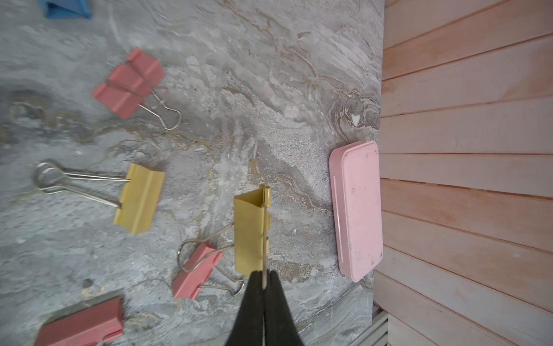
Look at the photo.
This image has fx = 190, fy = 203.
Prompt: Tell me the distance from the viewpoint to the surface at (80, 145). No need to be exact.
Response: It's 15 cm away.

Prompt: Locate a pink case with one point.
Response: (357, 209)

